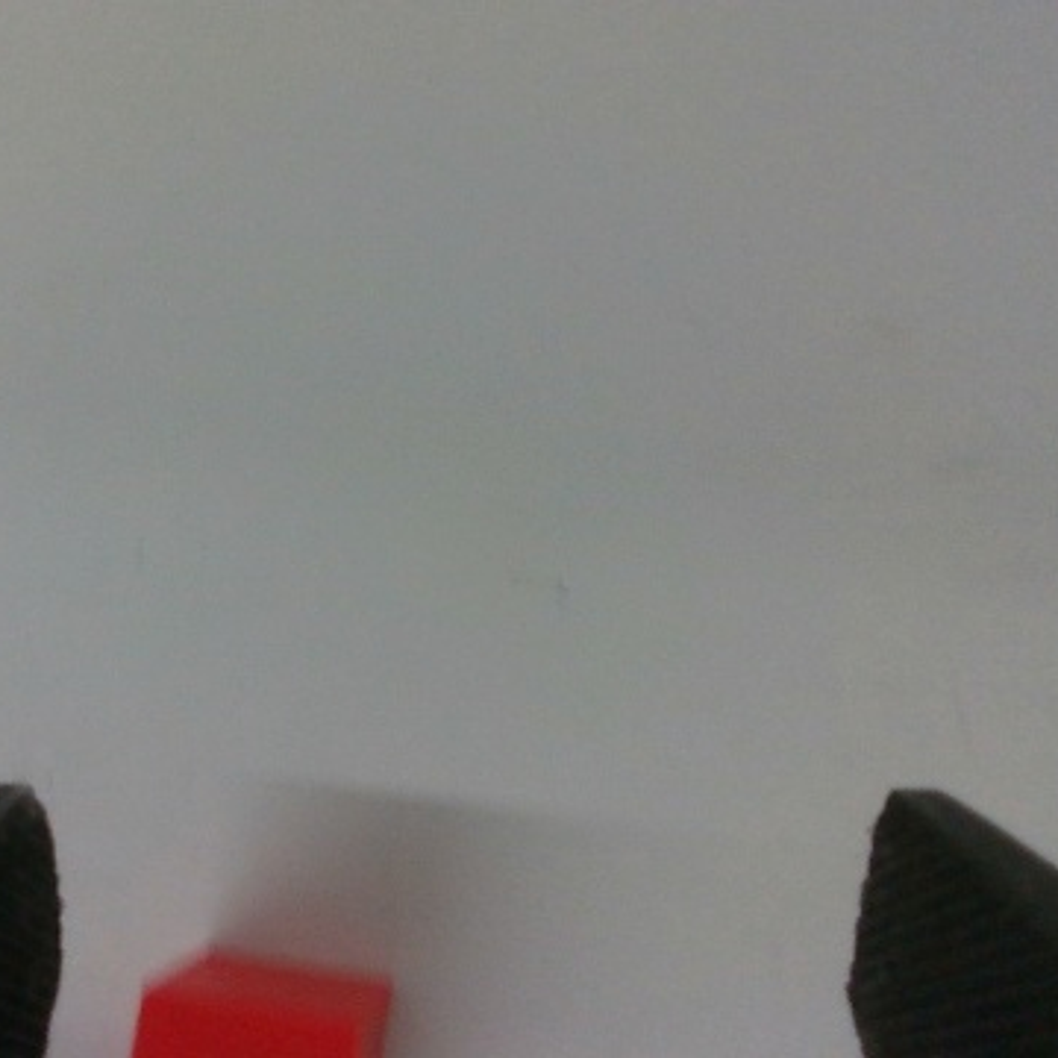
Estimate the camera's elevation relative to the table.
It's 354 mm up.
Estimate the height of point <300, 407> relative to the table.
Its height is 0 mm.
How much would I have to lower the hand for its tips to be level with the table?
I'd estimate 233 mm.
